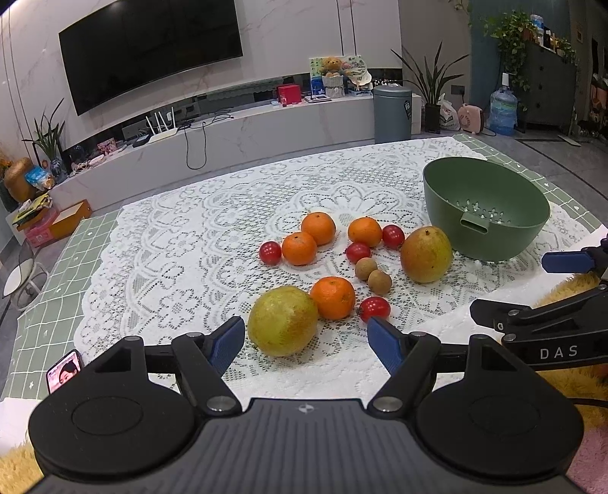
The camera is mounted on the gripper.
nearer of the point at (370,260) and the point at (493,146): the point at (370,260)
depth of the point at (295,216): 0.46 metres
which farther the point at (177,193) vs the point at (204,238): the point at (177,193)
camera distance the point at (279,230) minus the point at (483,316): 0.28 metres
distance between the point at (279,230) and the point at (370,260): 0.16 metres
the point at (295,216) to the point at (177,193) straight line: 0.32 metres
